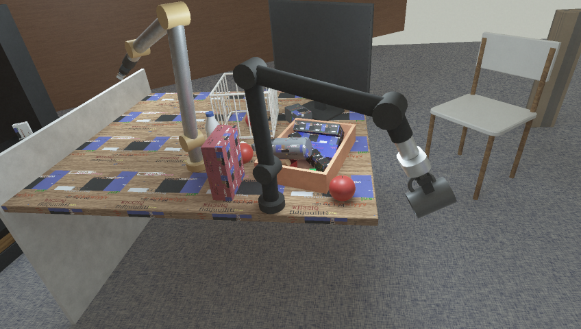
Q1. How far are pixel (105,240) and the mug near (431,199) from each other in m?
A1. 1.59

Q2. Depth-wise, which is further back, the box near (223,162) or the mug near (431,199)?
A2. box

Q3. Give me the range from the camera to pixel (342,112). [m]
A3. 1.65

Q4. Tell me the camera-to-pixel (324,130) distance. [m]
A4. 1.29

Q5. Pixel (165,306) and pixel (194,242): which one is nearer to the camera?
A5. pixel (165,306)

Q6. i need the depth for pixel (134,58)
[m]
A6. 1.37

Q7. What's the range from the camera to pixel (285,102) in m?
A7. 1.83

